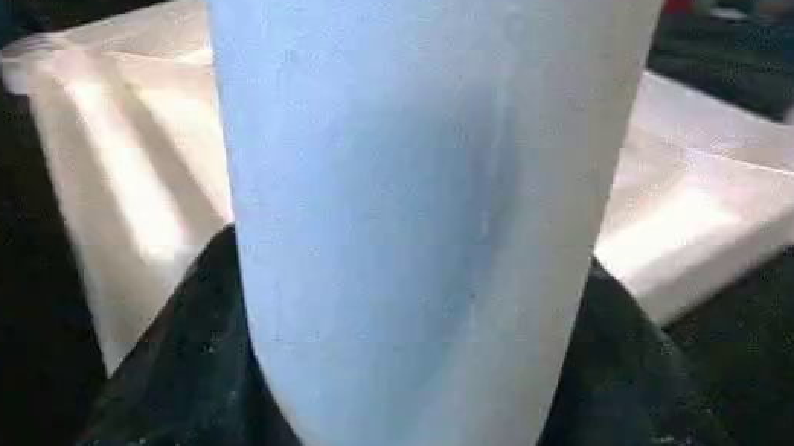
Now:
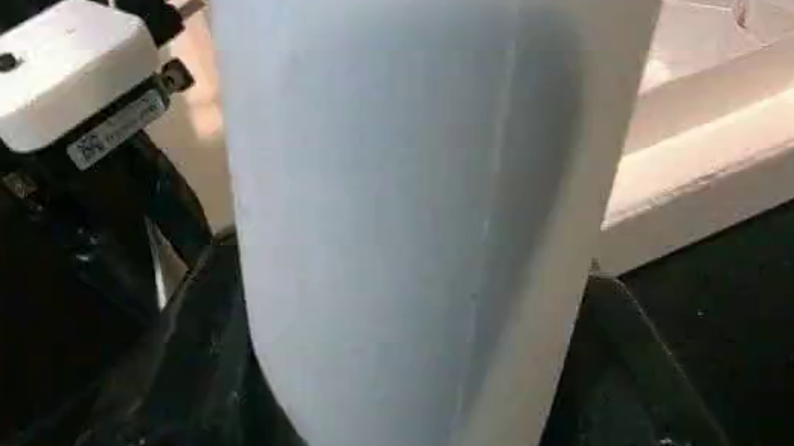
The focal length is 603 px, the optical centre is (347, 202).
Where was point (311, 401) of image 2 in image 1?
moved
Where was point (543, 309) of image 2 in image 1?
on the gripper
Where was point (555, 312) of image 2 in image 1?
on the gripper
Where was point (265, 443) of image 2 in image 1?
on the gripper
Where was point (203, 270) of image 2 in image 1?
on the gripper
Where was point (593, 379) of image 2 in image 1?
on the gripper
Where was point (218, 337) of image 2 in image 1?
on the gripper
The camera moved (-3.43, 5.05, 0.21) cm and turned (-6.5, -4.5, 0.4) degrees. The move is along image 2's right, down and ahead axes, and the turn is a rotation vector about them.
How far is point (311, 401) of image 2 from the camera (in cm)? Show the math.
Same point in image 1: it moved, so can't triangulate
Estimated depth: about 6.7 cm
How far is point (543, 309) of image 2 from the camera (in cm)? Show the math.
Same point in image 1: it moves with the camera, so can't triangulate
Estimated depth: about 6.2 cm
